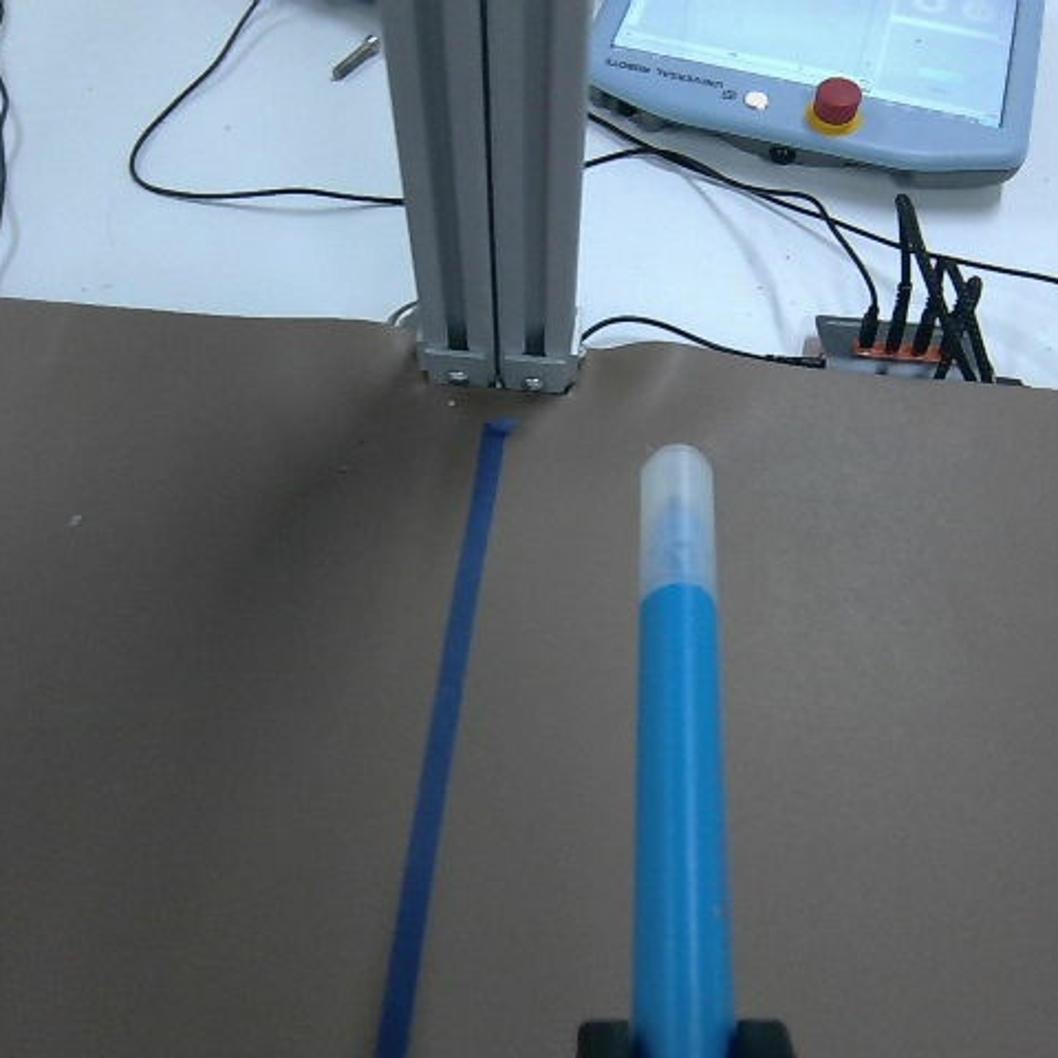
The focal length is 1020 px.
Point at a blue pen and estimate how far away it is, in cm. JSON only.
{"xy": [684, 990], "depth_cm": 14.7}
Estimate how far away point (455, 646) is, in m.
0.389
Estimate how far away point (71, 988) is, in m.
0.326
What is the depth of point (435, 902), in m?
0.344
